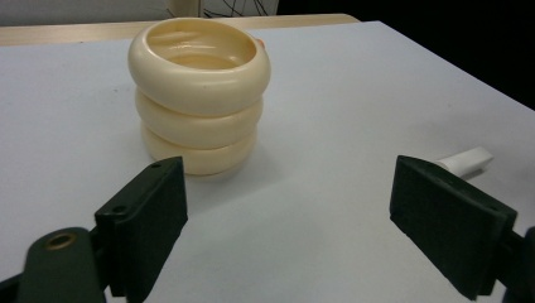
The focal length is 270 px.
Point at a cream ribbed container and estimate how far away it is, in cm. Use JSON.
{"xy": [199, 80], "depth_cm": 18.0}
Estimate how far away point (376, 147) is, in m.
0.321
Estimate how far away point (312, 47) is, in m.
0.487
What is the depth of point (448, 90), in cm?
46.4
